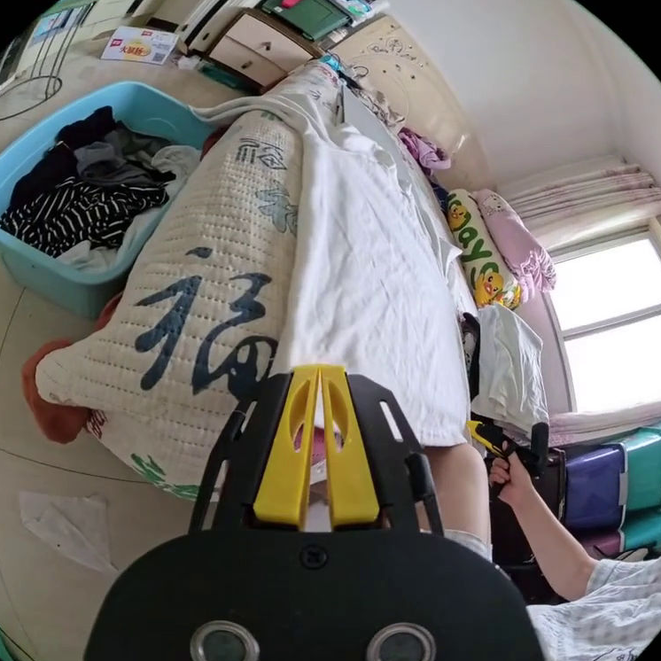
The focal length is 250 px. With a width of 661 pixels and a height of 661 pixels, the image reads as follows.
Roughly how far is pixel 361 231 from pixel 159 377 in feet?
1.08

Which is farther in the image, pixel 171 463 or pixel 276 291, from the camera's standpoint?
pixel 276 291

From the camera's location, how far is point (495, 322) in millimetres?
770

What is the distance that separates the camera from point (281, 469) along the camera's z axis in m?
0.07

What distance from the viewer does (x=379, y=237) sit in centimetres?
41.6

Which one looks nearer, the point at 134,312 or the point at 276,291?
the point at 134,312

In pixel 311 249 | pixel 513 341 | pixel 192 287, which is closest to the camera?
pixel 192 287

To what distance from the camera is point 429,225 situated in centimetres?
80.0

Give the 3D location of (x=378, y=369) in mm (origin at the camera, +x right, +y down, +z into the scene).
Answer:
(56, 45, 282)

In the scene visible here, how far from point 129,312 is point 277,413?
0.14 metres

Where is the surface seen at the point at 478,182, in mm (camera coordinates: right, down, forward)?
(1619, -1665, 2239)

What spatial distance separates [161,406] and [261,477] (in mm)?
119

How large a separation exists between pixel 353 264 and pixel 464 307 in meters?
0.90

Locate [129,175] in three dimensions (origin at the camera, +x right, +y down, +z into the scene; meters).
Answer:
(-0.475, -0.396, 0.422)

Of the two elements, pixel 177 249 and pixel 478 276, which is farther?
pixel 478 276

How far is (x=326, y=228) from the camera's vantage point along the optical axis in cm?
29.7

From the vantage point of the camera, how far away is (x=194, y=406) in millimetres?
148

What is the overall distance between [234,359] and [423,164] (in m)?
2.36

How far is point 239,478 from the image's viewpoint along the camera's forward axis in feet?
0.21

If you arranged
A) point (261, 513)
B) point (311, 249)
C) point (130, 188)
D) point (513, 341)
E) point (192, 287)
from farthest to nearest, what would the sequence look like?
1. point (513, 341)
2. point (130, 188)
3. point (311, 249)
4. point (192, 287)
5. point (261, 513)

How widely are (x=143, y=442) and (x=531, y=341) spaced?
1.13m

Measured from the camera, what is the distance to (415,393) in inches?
13.61

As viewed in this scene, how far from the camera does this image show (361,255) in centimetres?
34.1
